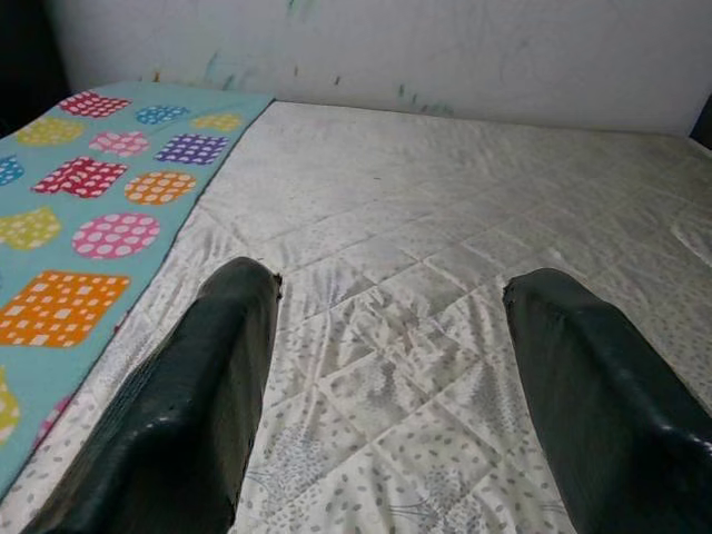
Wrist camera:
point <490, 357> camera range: 584 millimeters
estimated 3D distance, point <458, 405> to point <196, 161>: 732 millimeters
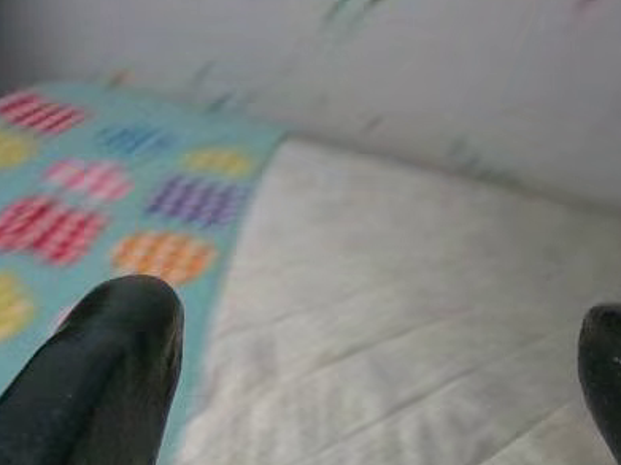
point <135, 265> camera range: 814 millimeters
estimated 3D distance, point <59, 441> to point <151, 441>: 29 millimeters
